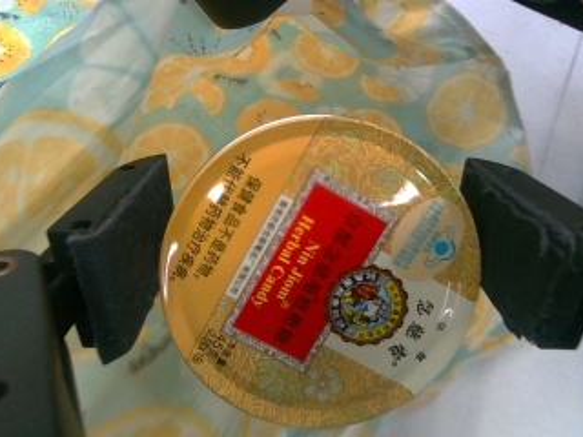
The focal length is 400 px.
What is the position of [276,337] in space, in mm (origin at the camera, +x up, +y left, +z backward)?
(-24, 3, -81)

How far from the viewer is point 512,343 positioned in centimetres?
22.6

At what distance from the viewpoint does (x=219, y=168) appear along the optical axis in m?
0.076

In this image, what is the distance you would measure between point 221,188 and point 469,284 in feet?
0.178

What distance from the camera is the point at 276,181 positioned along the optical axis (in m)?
0.076

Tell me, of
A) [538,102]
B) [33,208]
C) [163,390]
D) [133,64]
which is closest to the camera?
[163,390]

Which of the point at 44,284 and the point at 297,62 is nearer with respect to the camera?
the point at 44,284

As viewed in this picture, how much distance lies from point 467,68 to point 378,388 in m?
0.243

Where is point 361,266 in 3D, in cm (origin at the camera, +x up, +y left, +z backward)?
(-1.0, -1.4, -7.8)

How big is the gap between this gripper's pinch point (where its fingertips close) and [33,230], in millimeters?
179

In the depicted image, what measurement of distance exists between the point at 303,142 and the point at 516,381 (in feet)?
0.699

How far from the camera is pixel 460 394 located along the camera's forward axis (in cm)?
20.9

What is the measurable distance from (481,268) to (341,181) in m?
0.043

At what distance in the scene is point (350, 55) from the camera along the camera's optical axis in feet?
0.970

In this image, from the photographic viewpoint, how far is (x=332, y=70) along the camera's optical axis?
0.289 meters

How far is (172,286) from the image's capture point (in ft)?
0.255

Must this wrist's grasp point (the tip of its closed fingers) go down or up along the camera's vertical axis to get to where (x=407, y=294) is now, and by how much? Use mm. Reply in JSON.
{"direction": "down", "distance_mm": 20}

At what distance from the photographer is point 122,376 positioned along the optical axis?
190mm

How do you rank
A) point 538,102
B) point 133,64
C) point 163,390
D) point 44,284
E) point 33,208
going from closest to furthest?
point 44,284
point 163,390
point 33,208
point 133,64
point 538,102

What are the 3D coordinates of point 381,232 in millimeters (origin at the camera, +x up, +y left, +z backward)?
(-3, -18, -78)

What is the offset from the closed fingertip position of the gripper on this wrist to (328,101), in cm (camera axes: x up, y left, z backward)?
(7.8, -2.2, -17.0)

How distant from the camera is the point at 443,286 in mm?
81

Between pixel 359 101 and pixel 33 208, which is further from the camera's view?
pixel 359 101

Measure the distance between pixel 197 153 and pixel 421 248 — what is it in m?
0.190

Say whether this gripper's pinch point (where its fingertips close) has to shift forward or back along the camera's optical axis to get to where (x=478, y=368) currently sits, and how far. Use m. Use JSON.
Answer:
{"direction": "forward", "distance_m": 0.109}
